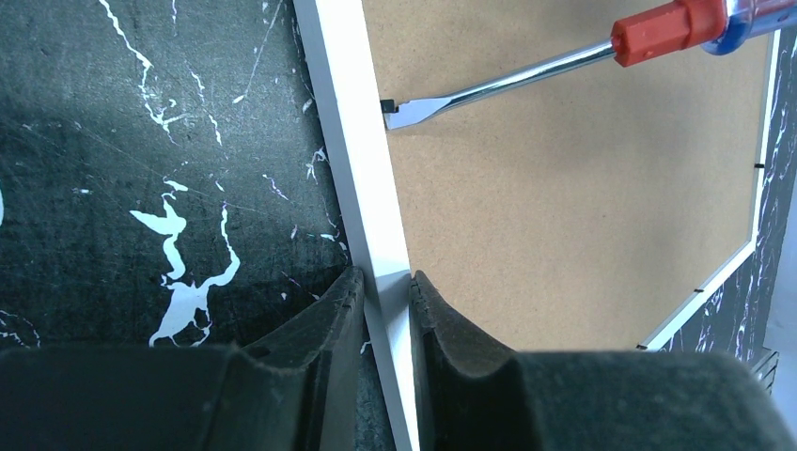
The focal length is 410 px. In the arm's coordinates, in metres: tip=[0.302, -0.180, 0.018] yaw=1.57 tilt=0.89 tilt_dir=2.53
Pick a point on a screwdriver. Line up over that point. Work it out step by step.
Screwdriver: at (715, 23)
Going straight down, the gripper lands at: (384, 277)
Offset right in the picture ≈ 0.062 m
Offset up in the picture ≈ 0.080 m
Picture right, in the arm's axes = (cos(yaw), sin(yaw)) = (cos(1.57), sin(1.57)) = (0.001, 1.000)
Picture up, in the arm's axes = (-sin(yaw), cos(yaw)) = (-1.000, 0.001)
Move = offset right × picture right + offset up × picture up = 0.062 × (0.001, 1.000) + 0.080 × (-1.000, 0.001) = (-0.080, 0.062) m
Target = tip + move = (0.302, -0.180) + (-0.080, 0.062) = (0.222, -0.118) m
Distance to move = √((-0.080)² + 0.062²) = 0.101 m
Lined up before the move (within 0.02 m)? 0.101 ≥ 0.02, so no
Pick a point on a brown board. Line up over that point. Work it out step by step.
Brown board: at (573, 182)
Going straight down, the gripper lands at: (384, 277)
Offset right in the picture ≈ 0.118 m
Offset up in the picture ≈ 0.030 m
Picture right, in the arm's axes = (cos(yaw), sin(yaw)) = (cos(1.57), sin(1.57)) = (0.001, 1.000)
Picture up, in the arm's axes = (-sin(yaw), cos(yaw)) = (-1.000, 0.001)
Move = offset right × picture right + offset up × picture up = 0.118 × (0.001, 1.000) + 0.030 × (-1.000, 0.001) = (-0.030, 0.118) m
Target = tip + move = (0.302, -0.180) + (-0.030, 0.118) = (0.272, -0.062) m
Distance to move = √((-0.030)² + 0.118²) = 0.122 m
Lined up before the move (within 0.02 m)? 0.122 ≥ 0.02, so no
